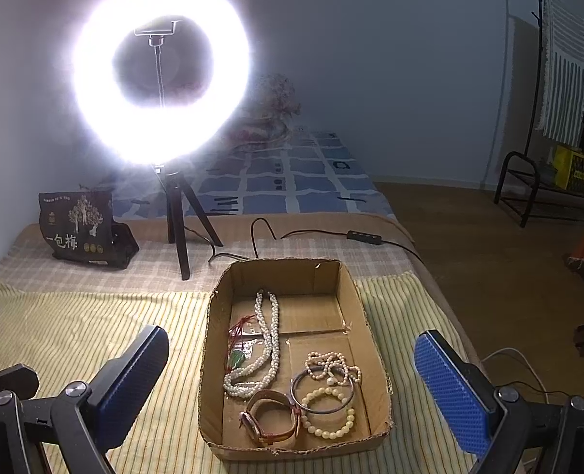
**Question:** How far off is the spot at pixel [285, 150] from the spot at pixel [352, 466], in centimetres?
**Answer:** 117.6 cm

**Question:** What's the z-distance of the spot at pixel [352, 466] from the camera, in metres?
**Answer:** 0.228 m

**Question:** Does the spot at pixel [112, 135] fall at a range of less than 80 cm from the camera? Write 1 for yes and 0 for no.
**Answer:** 1

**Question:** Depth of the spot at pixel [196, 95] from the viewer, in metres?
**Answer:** 0.387 m

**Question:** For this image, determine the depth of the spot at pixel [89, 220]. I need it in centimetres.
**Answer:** 46.6 cm

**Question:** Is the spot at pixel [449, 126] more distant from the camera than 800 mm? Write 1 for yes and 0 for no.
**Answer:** 1

